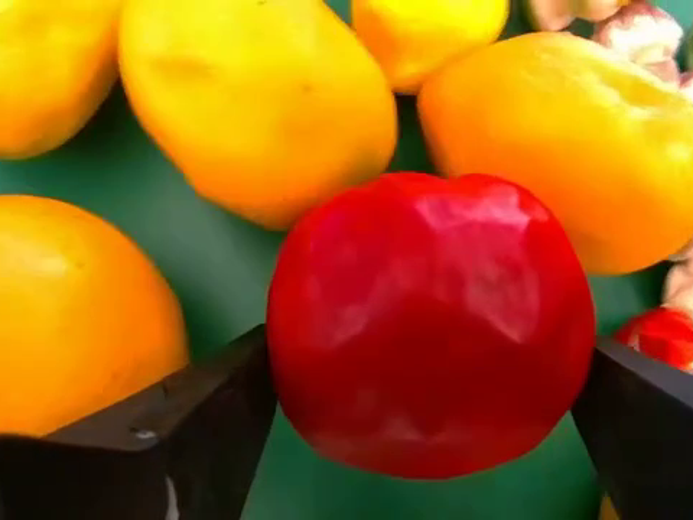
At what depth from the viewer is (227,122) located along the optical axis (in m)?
0.103

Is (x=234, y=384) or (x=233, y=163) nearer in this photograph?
(x=234, y=384)

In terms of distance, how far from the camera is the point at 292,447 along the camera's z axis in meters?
0.132

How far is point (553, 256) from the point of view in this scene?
3.04 inches

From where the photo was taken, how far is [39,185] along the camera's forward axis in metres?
0.142

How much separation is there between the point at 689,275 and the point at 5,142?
0.613 feet

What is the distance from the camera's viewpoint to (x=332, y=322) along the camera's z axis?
78mm

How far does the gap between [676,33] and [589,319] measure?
0.392ft

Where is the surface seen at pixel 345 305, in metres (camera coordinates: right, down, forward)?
(0.000, 0.007, 0.077)

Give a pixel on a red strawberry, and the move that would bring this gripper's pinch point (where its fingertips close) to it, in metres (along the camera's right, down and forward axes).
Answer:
[430, 325], offset (-0.005, -0.010, -0.035)

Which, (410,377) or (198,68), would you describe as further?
(198,68)

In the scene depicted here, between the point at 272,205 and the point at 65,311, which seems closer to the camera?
the point at 65,311

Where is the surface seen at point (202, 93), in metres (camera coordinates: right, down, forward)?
(-0.030, -0.036, 0.102)

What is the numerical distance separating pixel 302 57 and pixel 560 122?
2.35 inches

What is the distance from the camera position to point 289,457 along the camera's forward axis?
0.432ft

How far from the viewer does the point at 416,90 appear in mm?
133

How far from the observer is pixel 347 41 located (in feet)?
0.348

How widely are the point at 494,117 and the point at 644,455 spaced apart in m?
0.078
